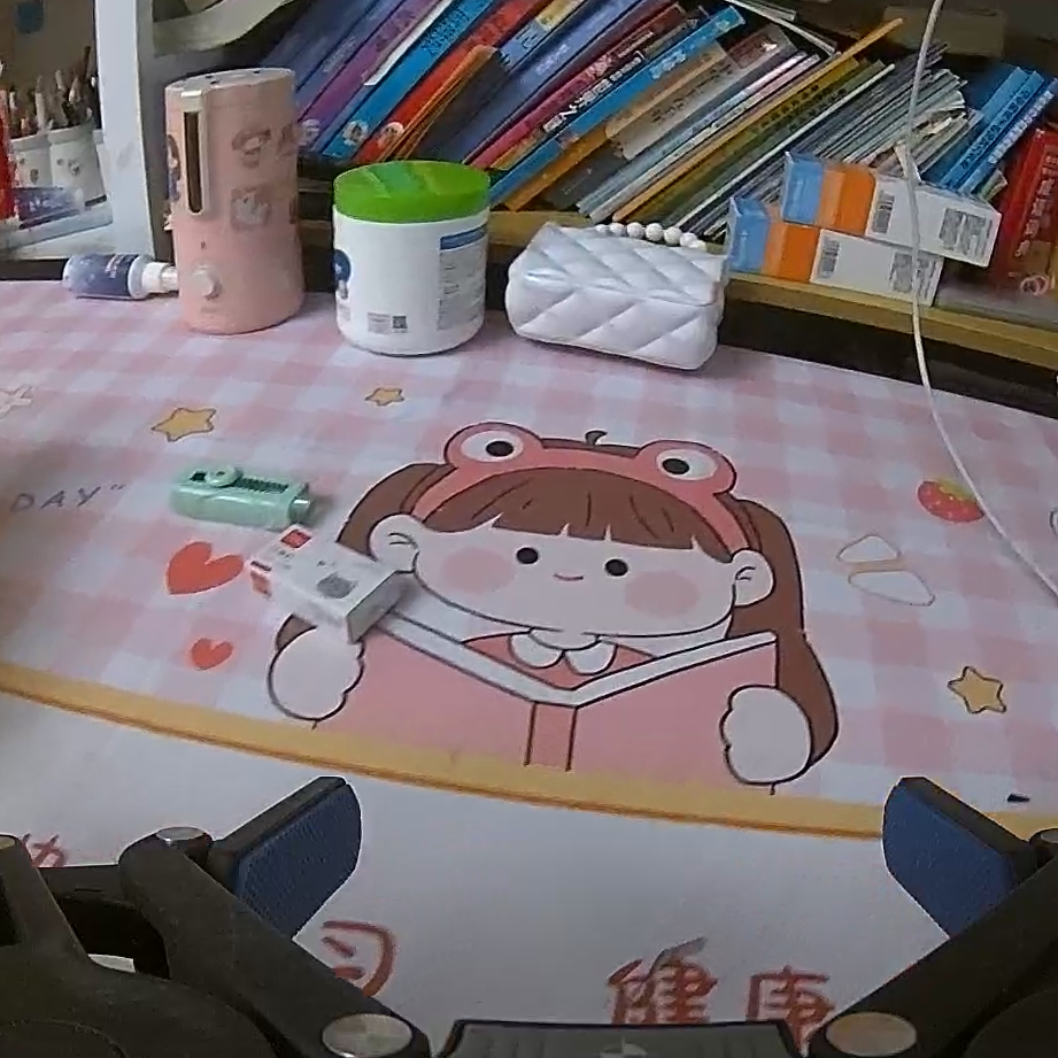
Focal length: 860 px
If the image is given a quarter turn clockwise, would the green lid near (390, 190) end up below or above the white quilted pouch near (587, 288)?
Answer:
Above
Which would be less likely to stick out past the edges of a small coaster if placed on it, the white quilted pouch near (587, 288) or the small white box near (325, 584)?
Answer:
The small white box
If the two vertical halves of the frame changed places, would the small white box near (325, 584) be found to the right of the centre line?
Answer:
Yes
